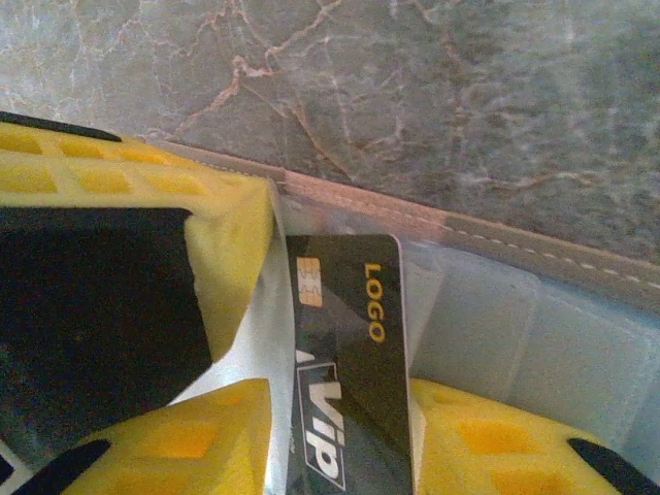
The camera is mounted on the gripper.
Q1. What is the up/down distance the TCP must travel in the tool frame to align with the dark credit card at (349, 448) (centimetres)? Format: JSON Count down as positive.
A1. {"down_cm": 1.4}

